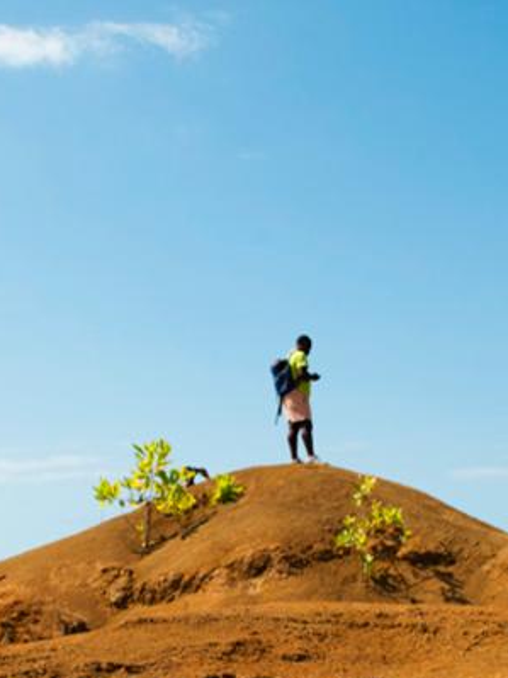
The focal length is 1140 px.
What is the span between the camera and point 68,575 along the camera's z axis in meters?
15.4

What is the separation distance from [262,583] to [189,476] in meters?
3.53

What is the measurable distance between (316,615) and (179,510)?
6.53 m

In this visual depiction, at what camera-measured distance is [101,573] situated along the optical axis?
15.4 metres

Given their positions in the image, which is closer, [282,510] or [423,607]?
[423,607]

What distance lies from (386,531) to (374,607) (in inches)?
178

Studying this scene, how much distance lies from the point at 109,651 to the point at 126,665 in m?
0.42

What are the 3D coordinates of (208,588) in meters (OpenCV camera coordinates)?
(-0.58, 3.20, 14.26)

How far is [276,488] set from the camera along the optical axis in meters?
16.9

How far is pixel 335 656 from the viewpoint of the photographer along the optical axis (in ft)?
31.0

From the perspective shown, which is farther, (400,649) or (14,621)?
(14,621)

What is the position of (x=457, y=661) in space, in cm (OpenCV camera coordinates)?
(171, 272, 938)

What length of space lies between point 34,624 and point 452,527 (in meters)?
6.29

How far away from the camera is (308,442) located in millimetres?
17971

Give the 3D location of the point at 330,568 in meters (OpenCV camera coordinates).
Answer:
(0.99, 2.98, 14.52)

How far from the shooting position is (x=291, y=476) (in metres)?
17.3

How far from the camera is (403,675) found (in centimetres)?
914

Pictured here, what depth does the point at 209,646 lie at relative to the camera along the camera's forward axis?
9.58 meters

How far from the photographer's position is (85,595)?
14.9m

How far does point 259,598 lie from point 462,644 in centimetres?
415
